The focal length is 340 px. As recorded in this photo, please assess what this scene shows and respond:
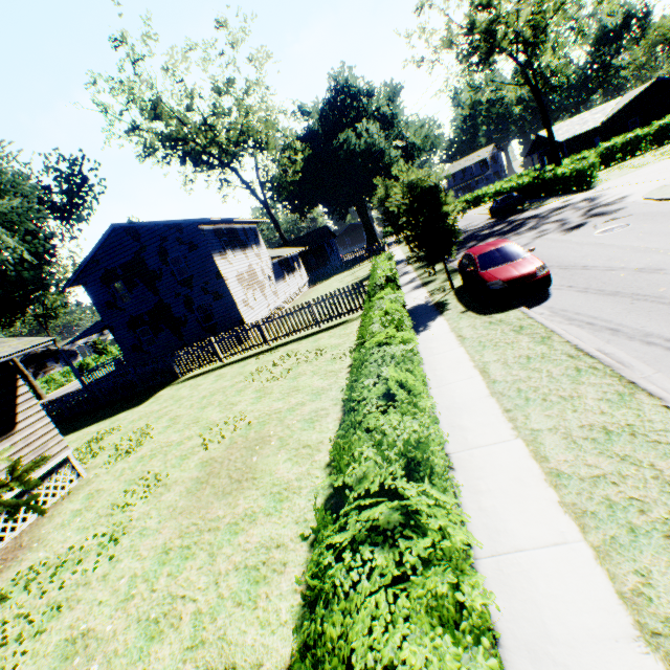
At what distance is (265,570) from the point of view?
4.84 meters

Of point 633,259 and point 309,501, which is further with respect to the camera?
point 633,259

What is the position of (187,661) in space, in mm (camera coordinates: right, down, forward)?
(-1779, 3943, 4051)

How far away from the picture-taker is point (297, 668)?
6.78 ft

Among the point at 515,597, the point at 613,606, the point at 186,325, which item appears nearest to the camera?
the point at 613,606

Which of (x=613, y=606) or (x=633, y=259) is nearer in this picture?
(x=613, y=606)

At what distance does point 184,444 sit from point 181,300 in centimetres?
1518

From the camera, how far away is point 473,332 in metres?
9.45

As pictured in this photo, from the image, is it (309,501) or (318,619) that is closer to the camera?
(318,619)

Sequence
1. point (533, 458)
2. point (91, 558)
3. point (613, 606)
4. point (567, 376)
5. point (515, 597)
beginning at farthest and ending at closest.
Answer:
1. point (91, 558)
2. point (567, 376)
3. point (533, 458)
4. point (515, 597)
5. point (613, 606)

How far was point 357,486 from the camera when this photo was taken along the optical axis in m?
3.20

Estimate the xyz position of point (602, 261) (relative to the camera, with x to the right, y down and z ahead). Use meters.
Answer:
(8.73, -2.41, 10.94)

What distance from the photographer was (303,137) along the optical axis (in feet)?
181

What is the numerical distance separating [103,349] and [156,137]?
105 feet

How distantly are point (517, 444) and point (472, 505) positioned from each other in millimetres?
1291

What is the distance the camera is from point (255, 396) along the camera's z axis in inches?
472

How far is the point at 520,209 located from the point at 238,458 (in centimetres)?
3275

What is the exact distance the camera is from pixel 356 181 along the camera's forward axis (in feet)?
170

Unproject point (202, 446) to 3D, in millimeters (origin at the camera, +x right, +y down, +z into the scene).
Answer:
(-3793, 3193, 9594)

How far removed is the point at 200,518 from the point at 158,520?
1.24m

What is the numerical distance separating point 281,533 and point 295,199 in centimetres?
5172

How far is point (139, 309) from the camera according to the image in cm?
2380

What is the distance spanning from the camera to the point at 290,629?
392cm
